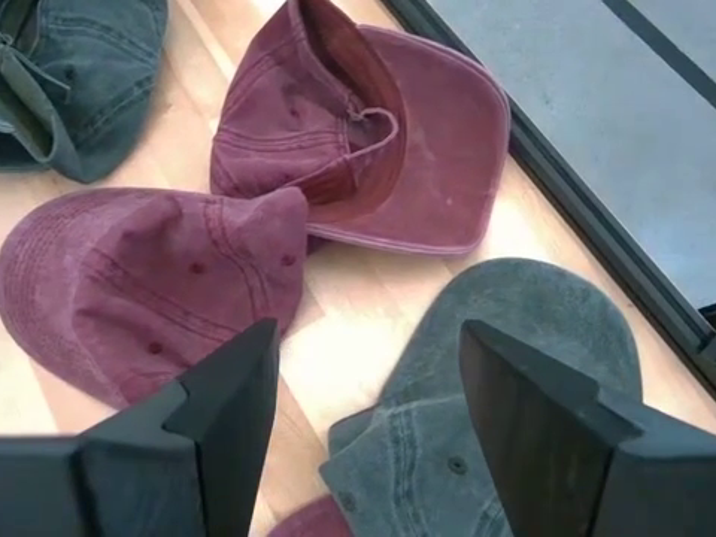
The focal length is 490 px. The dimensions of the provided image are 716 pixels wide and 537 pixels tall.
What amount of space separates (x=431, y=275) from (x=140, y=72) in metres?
0.270

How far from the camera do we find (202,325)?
11.97 inches

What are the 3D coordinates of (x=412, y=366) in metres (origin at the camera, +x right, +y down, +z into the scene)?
(0.035, 0.064, 0.319)

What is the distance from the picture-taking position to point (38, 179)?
0.347 m

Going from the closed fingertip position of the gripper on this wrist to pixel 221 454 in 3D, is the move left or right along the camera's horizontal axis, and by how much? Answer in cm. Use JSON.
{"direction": "left", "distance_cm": 2.1}

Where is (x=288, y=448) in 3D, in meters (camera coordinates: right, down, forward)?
(-0.045, 0.115, 0.307)

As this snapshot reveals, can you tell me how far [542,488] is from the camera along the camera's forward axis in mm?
77

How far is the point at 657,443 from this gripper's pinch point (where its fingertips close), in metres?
0.060

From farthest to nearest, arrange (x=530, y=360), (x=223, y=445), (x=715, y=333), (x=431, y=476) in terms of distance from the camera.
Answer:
(x=715, y=333) > (x=431, y=476) > (x=530, y=360) > (x=223, y=445)

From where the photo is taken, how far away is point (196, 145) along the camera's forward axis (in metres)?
0.368

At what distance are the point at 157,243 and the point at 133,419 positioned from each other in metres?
0.242

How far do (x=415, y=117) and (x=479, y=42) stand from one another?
1.307 metres

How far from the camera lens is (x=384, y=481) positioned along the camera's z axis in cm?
24.3

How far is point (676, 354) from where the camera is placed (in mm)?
347

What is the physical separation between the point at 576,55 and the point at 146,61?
1494 millimetres

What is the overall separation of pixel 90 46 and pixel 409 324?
0.311 metres

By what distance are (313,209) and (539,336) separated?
16.7cm

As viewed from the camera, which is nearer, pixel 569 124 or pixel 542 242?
pixel 542 242

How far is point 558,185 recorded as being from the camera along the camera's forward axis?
371mm

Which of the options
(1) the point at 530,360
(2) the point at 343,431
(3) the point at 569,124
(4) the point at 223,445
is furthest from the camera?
(3) the point at 569,124

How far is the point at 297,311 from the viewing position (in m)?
0.335

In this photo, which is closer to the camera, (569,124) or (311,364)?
(311,364)

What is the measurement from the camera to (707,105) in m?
1.489

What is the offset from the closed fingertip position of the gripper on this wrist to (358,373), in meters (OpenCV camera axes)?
(-0.002, 0.053, 0.217)

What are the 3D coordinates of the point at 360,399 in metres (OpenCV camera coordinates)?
(0.001, 0.087, 0.322)

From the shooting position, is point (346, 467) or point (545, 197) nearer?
point (346, 467)

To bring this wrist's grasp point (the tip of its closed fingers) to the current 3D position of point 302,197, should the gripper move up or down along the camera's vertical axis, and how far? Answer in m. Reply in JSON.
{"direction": "up", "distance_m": 0.061}
